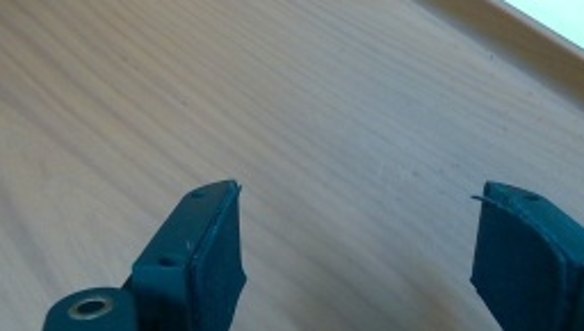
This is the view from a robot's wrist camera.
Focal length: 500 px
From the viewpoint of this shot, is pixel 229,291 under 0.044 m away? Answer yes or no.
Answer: No.
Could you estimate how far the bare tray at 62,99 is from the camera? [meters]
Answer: 0.162 m.
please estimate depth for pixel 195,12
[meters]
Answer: 0.170 m.
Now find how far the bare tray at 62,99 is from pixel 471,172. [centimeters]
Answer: 12.8 cm.
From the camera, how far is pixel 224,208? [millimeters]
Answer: 91 mm.
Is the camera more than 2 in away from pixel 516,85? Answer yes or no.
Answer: Yes.
